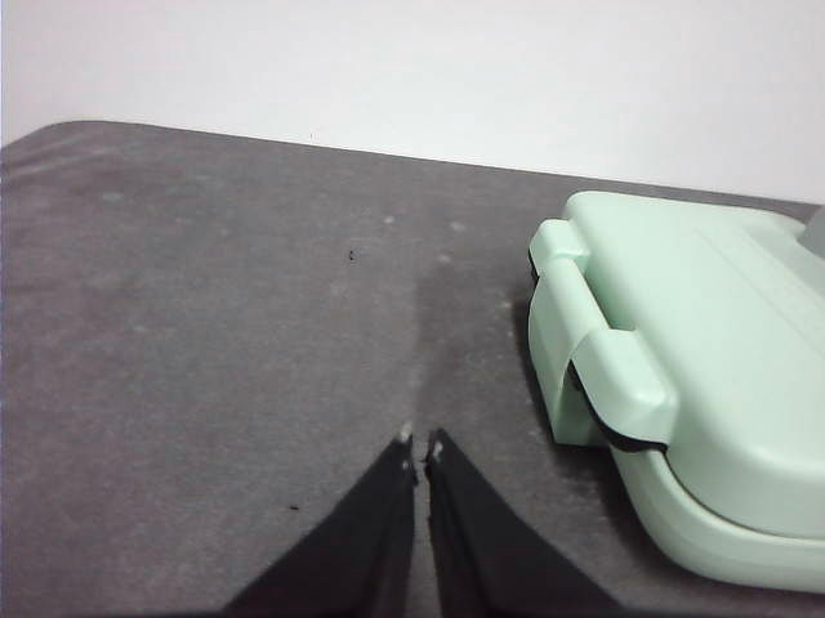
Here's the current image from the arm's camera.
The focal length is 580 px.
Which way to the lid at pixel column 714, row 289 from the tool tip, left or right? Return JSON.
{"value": "right"}
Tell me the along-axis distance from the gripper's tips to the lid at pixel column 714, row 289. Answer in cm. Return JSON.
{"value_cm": 16.8}
